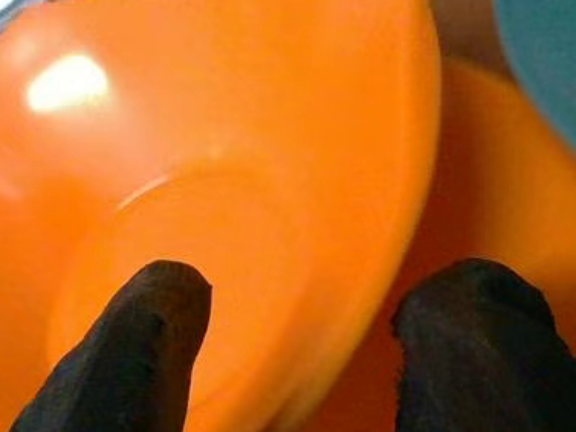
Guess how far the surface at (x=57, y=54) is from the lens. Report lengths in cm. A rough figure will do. 22 cm
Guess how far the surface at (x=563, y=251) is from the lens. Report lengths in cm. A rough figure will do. 14 cm
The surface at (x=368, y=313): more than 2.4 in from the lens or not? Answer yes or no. yes
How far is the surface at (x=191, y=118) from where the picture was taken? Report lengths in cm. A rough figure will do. 21 cm
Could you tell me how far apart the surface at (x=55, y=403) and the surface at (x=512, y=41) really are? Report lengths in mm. 135 mm
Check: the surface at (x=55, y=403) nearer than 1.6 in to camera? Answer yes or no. no
